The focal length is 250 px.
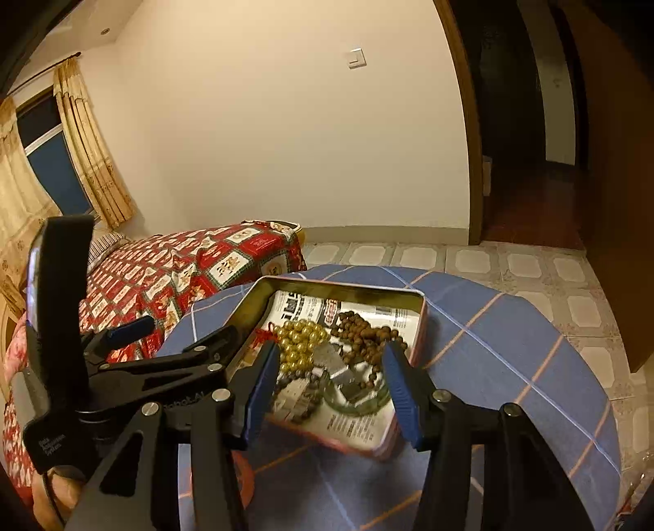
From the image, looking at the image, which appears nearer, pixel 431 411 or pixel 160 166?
pixel 431 411

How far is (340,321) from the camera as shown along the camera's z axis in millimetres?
257

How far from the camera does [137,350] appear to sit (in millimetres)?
330

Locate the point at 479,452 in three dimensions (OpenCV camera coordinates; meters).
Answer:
(0.116, 0.132, 0.134)

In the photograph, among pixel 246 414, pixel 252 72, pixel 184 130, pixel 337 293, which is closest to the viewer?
pixel 246 414

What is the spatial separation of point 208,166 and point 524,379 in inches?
76.79

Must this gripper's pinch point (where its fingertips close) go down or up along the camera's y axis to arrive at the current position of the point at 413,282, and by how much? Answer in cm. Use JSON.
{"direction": "up", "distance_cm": 3.6}

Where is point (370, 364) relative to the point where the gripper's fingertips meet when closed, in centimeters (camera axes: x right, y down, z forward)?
(3.5, 3.7, 8.1)

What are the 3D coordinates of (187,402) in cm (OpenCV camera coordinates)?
(-6.9, 5.9, 9.8)

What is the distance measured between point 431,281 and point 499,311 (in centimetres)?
8.9

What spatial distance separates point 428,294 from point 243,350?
22.3 centimetres

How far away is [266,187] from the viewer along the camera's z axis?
4.902 ft

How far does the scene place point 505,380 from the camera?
0.17m

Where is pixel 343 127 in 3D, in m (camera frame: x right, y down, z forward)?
(0.070, -0.761, 1.073)

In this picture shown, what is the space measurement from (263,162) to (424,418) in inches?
61.97

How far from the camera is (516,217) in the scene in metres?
1.30

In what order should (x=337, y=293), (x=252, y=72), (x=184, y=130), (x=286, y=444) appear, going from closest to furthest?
1. (x=286, y=444)
2. (x=337, y=293)
3. (x=252, y=72)
4. (x=184, y=130)

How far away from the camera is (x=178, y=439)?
61 millimetres

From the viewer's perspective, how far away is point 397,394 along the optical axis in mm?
90

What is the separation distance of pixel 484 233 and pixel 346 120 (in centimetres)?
99.5

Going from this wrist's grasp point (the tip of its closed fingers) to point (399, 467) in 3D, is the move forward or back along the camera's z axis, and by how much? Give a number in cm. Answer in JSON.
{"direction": "forward", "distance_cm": 2.0}

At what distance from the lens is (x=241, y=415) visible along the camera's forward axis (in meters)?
0.07

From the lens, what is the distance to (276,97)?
1.05 m

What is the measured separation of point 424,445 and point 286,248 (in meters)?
0.53

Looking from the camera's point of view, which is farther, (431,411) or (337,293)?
(337,293)

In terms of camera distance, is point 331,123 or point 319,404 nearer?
point 319,404

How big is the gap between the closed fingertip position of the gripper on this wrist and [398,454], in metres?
0.12
